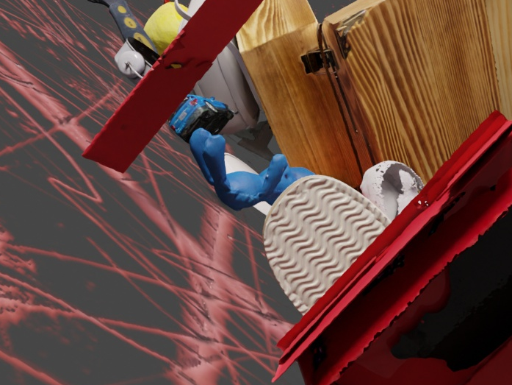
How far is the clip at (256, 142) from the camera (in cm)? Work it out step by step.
Opposite edges: (266, 120), (266, 160)
Real span ~ 6.0 cm
Apparent span = 160 - 120 = 40 px
Focal length ~ 670 px
Distance from the camera = focal length * real span / apparent span = 670 * 6.0 / 40 = 100.5 cm
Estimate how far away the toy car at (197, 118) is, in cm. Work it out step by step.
Opposite edges: (215, 99), (183, 140)
Real span ~ 6.1 cm
Apparent span = sqrt((215 - 183)**2 + (140 - 99)**2) = 52 px
Distance from the camera = focal length * real span / apparent span = 670 * 6.1 / 52 = 78.6 cm
